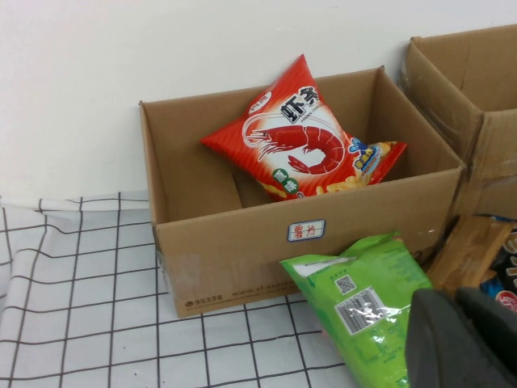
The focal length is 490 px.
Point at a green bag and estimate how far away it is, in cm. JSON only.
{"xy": [363, 298], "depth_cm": 42.9}
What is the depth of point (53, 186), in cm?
65.1
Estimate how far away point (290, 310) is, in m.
0.546
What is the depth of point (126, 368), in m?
0.500
